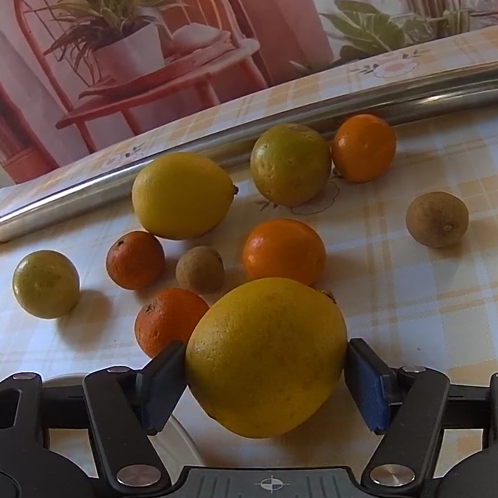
- quick q: the lemon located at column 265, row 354 or the kiwi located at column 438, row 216, which is smaller in real life?
- the kiwi
- Which way does the kiwi need to move, left or right, to be horizontally centred in the photo?
- left
- Given the small orange fruit located at column 281, row 247, is the kiwi left or right of it in the image?
- right
